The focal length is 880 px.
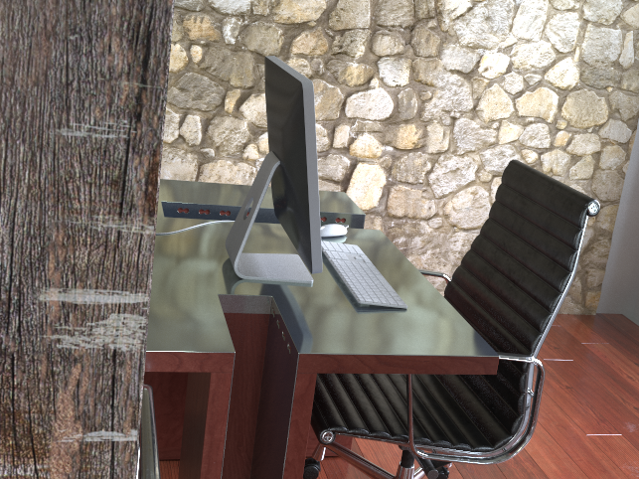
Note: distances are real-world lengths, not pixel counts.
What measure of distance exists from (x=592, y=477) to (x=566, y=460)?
110mm

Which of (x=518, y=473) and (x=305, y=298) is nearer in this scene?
(x=305, y=298)

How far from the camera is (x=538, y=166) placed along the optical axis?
4013mm

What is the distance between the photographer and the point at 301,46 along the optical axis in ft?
11.8

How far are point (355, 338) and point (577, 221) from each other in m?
0.61

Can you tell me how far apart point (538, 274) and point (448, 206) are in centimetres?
189

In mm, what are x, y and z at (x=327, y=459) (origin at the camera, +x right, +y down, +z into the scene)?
(26, 680, 2737)

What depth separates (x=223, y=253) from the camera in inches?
86.4

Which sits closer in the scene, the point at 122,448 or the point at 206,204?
the point at 122,448

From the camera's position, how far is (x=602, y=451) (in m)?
2.99

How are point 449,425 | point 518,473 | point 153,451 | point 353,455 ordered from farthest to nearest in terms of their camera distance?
point 518,473, point 353,455, point 449,425, point 153,451

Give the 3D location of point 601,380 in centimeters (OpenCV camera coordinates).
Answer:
(116, 58, 357)

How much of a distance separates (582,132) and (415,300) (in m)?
2.29

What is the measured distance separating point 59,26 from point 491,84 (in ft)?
11.0

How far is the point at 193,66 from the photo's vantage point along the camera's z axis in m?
3.55

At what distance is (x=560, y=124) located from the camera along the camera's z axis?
13.0 feet

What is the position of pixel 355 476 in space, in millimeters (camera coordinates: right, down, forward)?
(109, 713, 2662)

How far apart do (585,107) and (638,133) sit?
337 mm

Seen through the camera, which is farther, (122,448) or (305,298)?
(305,298)

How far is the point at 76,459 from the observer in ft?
2.61

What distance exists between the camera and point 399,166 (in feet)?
12.7

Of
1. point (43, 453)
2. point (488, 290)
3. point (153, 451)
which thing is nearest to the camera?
point (43, 453)

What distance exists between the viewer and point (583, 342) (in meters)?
3.95
